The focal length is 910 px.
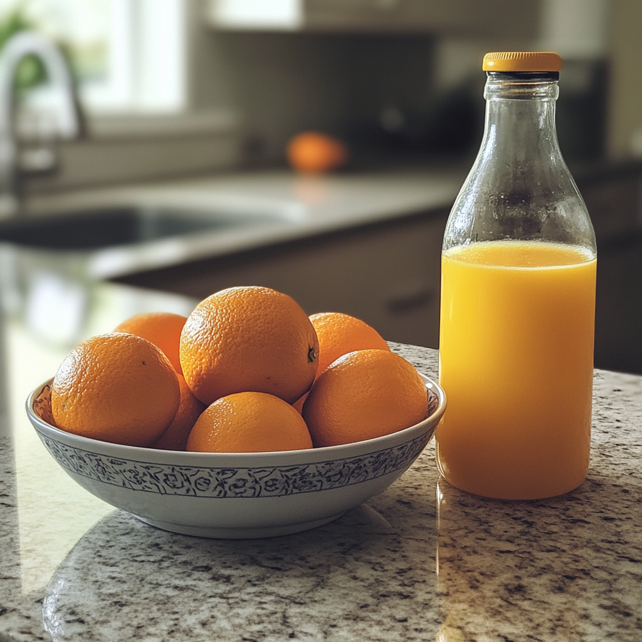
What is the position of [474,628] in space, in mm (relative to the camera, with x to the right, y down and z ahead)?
(82, 164, 486)

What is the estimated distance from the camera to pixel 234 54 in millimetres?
3406

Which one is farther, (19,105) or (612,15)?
(612,15)

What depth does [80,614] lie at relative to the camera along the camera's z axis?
50cm

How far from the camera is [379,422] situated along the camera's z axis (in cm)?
58

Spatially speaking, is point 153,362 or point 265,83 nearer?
point 153,362

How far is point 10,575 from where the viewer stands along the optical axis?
1.80 feet

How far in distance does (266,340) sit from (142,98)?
2876mm

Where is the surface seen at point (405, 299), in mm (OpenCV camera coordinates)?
(242, -60, 2605)

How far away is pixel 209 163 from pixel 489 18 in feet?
4.45

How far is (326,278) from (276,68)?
1573 millimetres

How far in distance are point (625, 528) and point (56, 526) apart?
0.39 m

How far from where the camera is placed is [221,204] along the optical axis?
8.61ft

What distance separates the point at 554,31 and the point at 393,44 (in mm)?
697

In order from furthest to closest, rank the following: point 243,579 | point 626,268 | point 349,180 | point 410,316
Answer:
point 626,268, point 349,180, point 410,316, point 243,579

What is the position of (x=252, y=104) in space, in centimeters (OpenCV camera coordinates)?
(-26, -84, 352)

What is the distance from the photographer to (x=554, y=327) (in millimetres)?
636

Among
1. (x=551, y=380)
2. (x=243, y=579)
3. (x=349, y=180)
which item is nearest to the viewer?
(x=243, y=579)

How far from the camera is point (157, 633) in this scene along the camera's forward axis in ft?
1.58

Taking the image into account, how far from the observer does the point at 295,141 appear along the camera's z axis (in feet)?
11.3

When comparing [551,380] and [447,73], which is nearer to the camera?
[551,380]

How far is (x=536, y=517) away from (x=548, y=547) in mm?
48

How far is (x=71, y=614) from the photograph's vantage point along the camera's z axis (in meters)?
0.50
